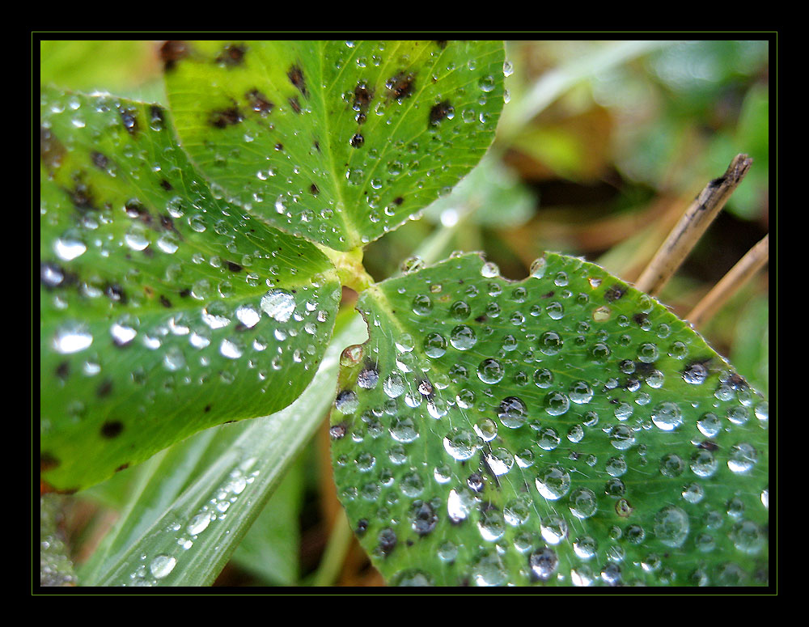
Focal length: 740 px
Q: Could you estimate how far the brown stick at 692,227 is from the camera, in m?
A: about 0.043 m
